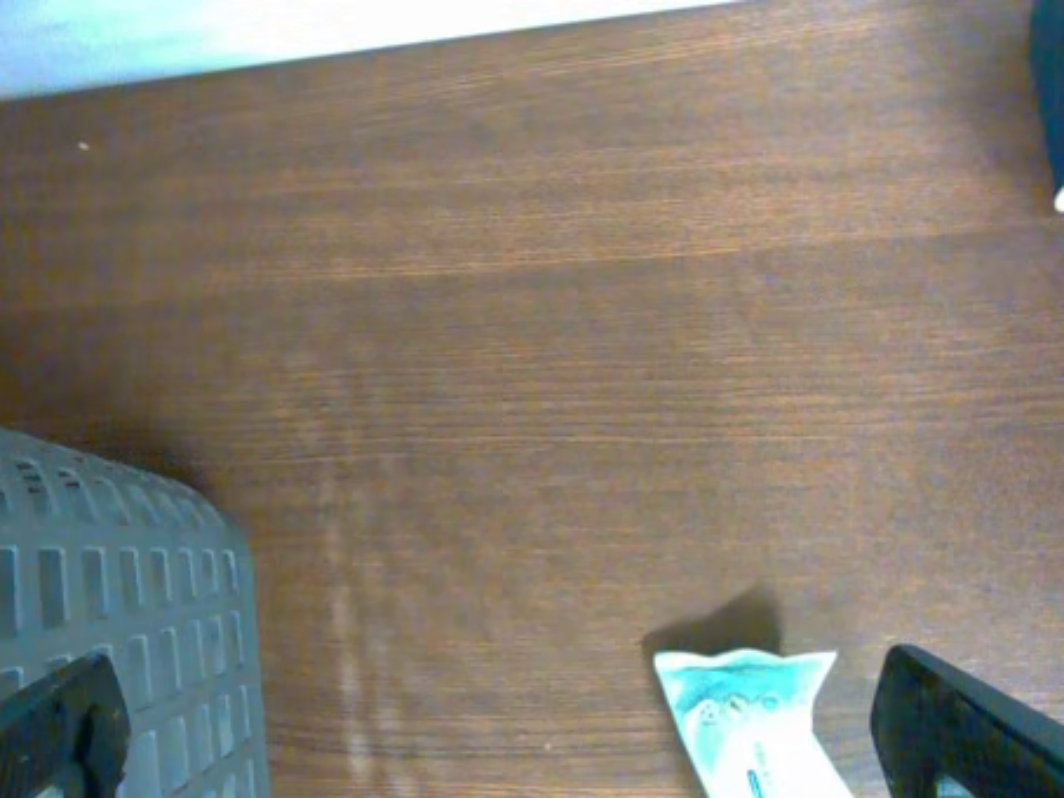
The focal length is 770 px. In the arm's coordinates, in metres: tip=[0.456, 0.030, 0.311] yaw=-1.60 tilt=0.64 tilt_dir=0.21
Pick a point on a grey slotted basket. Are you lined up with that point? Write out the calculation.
Grey slotted basket: at (57, 555)
Where the gripper would land if it went straight down: (603, 584)
Gap right in the image: about -0.181 m
Gap up in the image: about 0.013 m
Image right, in the arm's axes = (cos(yaw), sin(yaw)) = (cos(-1.60), sin(-1.60)) = (-0.029, -1.000)
Image up, in the arm's axes = (-sin(yaw), cos(yaw)) = (1.000, -0.029)
Move = gap right * image right + gap up * image up = -0.181 * (-0.029, -1.000) + 0.013 * (1.000, -0.029) = (0.018, 0.181) m
Goal = tip + move = (0.456, 0.030) + (0.018, 0.181) = (0.474, 0.211) m
Length of the move = sqrt(0.018^2 + 0.181^2) = 0.182 m
Lined up (within 0.02 m)? 0.182 >= 0.02, so no
